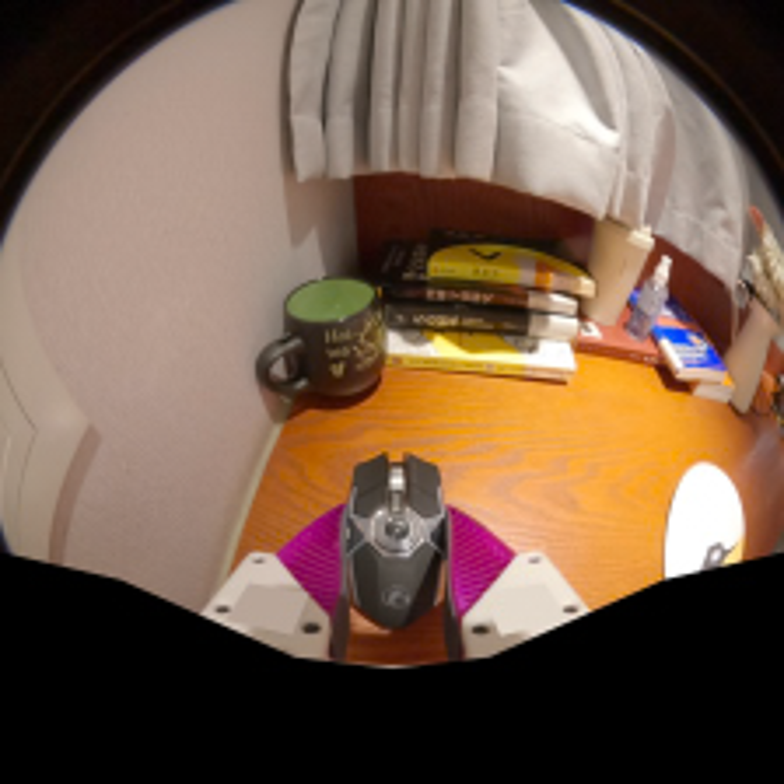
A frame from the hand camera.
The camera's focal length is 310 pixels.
Is the dark green mug skinnier than 2.1 in? nope
Using the wrist camera's axes, express the position of the dark green mug @ (334, 341) relative to the small bottle @ (638, 323) as left/right, up/down and forward/back distances. left: 15.5 in; down: 2.2 in; back: 3.2 in
